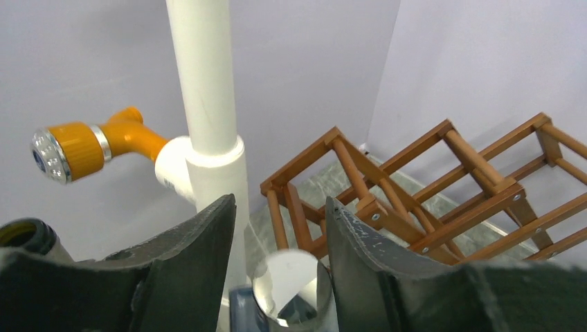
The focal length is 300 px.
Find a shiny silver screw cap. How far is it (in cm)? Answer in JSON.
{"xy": [46, 148], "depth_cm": 18.0}
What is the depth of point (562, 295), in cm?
3.1
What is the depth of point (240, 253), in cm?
21.7
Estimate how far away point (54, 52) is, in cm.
25.5
